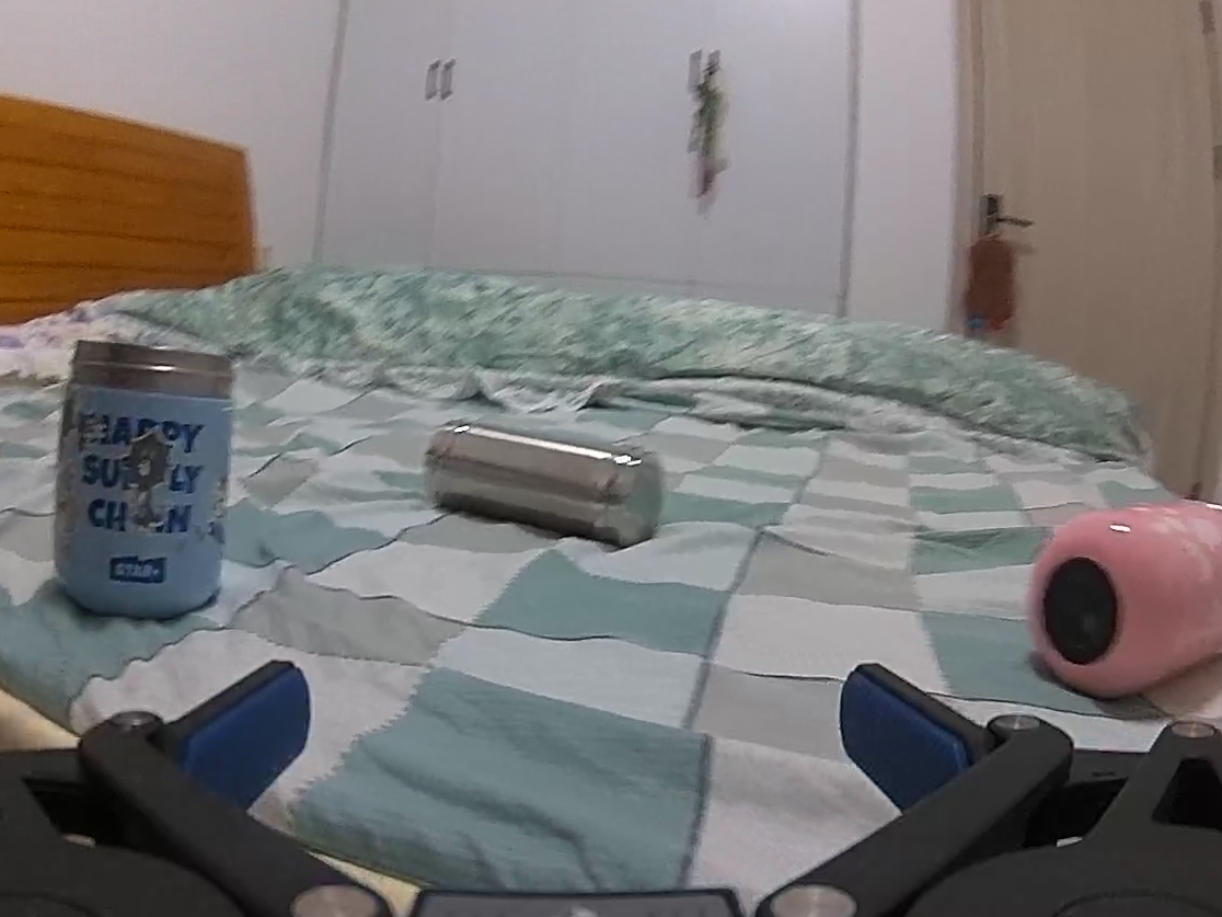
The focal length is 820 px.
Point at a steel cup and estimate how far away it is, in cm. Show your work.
Location: (544, 495)
Edge pixels: (423, 467), (661, 503)
Size in the image = √((661 - 423)² + (503 - 467)²) = 241 px
Real size ≈ 16.2 cm
Depth = focal length × real size / size in the image = 820 × 16.2 / 241 = 55.1 cm
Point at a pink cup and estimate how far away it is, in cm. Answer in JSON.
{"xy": [1141, 602], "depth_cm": 26.6}
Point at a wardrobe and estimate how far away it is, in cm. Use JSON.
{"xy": [599, 48], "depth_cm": 225.6}
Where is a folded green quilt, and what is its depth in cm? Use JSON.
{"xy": [687, 333], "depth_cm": 116.8}
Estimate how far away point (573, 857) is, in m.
0.178
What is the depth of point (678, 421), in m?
0.997
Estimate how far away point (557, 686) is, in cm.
28.6
